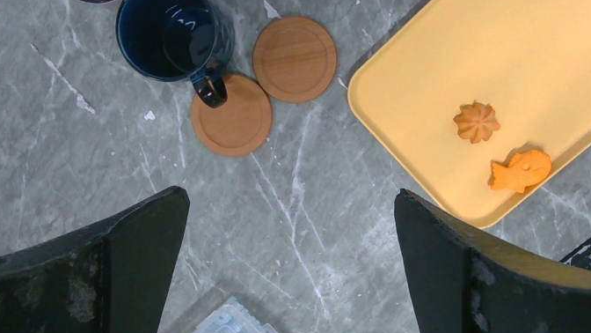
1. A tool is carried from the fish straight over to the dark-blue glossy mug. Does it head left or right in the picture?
left
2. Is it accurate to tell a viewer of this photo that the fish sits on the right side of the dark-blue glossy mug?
yes
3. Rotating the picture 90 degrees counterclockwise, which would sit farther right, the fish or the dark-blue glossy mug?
the fish
